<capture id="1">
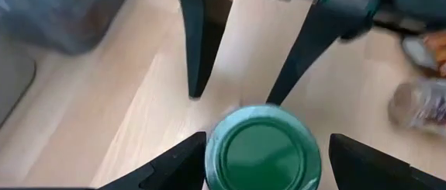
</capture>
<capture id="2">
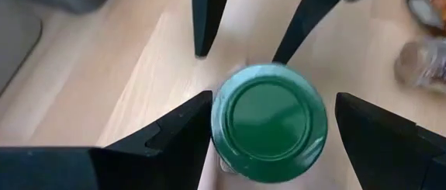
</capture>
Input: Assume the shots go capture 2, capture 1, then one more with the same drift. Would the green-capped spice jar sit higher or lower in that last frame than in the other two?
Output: lower
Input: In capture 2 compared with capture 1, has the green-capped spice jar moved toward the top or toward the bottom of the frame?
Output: toward the top
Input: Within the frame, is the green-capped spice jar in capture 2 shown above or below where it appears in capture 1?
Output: above
